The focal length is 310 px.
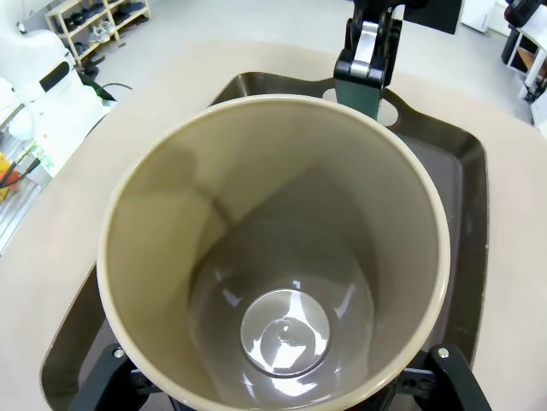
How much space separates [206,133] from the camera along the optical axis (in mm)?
104

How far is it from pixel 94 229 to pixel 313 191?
0.778 feet

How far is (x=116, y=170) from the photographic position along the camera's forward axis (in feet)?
0.985

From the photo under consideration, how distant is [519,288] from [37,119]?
680 mm

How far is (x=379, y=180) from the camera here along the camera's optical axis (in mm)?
102

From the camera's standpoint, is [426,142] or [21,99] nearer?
[426,142]

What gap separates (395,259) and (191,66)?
0.407 meters

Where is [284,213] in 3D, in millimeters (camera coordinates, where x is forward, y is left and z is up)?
(135, -3, 0)

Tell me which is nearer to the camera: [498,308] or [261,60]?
[498,308]

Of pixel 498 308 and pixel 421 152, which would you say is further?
pixel 421 152

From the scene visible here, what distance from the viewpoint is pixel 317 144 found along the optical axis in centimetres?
11.0

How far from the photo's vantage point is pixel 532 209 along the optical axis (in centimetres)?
26.1

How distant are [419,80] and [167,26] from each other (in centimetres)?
276.2

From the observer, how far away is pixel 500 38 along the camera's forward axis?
237.8 centimetres

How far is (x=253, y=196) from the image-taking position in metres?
0.127

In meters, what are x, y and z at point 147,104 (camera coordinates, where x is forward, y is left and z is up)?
(0.358, 0.167, 0.138)

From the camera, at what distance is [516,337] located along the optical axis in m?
0.194

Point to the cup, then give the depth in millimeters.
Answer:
(282, 258), 155 millimeters
